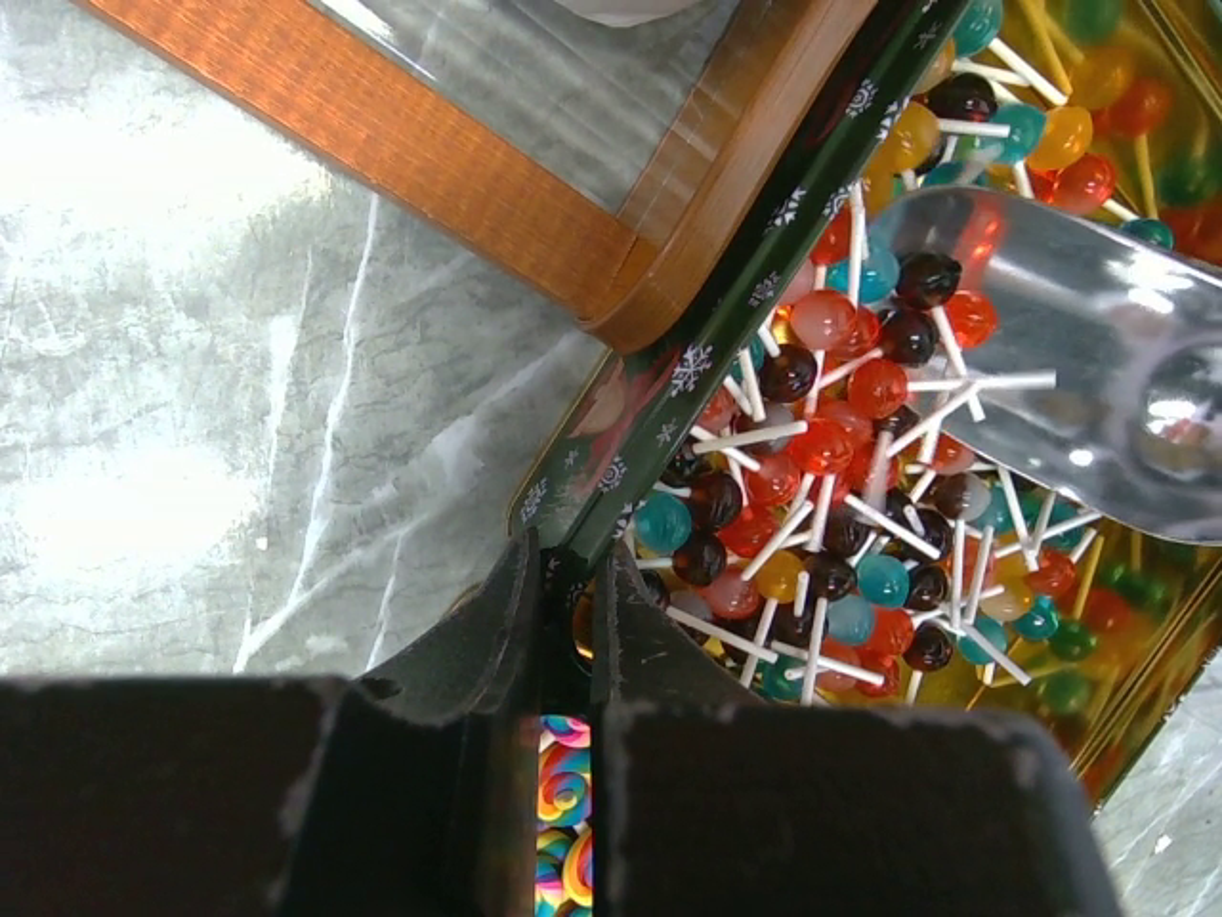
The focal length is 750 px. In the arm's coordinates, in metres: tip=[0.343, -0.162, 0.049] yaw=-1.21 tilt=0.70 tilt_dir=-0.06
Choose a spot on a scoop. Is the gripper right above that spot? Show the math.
Scoop: at (1096, 306)
Going straight down, the gripper lands at: (547, 513)
Error right in the picture ≈ 0.122 m
Error up in the picture ≈ 0.048 m
Picture right, in the arm's axes = (cos(yaw), sin(yaw)) = (cos(-1.21), sin(-1.21)) = (0.353, -0.936)
Picture up, in the arm's axes = (-sin(yaw), cos(yaw)) = (0.936, 0.353)
Move = error right × picture right + error up × picture up = 0.122 × (0.353, -0.936) + 0.048 × (0.936, 0.353) = (0.088, -0.097) m
New position = tip + move = (0.343, -0.162) + (0.088, -0.097) = (0.431, -0.259) m
Length of the move = √(0.088² + (-0.097)²) = 0.131 m
Lined up (within 0.02 m)? 0.131 ≥ 0.02, so no
